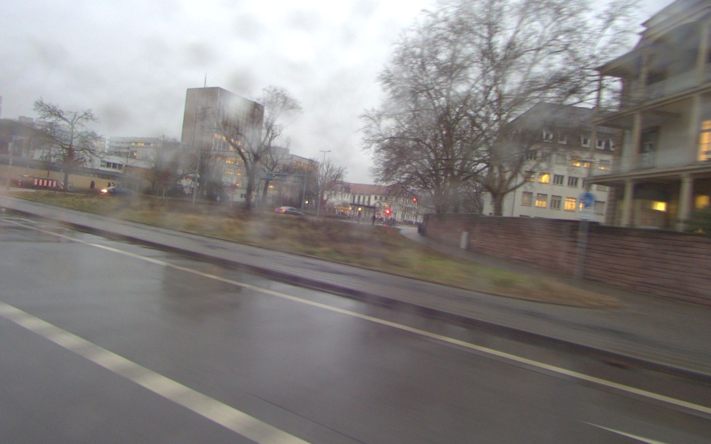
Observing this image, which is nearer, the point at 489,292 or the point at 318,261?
the point at 489,292

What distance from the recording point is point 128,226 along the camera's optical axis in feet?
51.8

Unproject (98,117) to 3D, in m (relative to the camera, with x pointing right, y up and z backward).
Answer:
(-15.11, 5.93, -25.11)

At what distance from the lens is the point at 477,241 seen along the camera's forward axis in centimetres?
2869

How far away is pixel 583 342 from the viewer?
759 cm

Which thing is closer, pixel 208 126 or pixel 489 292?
pixel 489 292

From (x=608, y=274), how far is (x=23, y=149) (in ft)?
95.6

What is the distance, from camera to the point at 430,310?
8655 mm

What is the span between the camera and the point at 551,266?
2029 centimetres

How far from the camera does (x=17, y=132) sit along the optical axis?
909 inches

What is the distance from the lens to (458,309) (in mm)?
8950

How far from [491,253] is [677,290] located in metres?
11.5

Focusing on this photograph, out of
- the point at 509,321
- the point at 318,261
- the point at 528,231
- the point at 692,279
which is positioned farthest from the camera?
the point at 528,231

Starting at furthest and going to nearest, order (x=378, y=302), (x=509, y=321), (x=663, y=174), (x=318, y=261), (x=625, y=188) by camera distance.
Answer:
(x=625, y=188), (x=663, y=174), (x=318, y=261), (x=378, y=302), (x=509, y=321)

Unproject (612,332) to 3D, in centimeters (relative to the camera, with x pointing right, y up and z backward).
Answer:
(479, -198, -862)

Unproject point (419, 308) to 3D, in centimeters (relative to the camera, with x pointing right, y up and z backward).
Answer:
(123, -162, -873)

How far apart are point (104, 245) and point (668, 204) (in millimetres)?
33277

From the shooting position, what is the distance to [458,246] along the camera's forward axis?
31996mm

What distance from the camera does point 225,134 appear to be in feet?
115

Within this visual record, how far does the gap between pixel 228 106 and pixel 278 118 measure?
428 cm

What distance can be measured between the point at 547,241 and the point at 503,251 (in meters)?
3.95

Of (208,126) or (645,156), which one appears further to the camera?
(208,126)

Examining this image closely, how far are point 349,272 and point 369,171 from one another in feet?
138
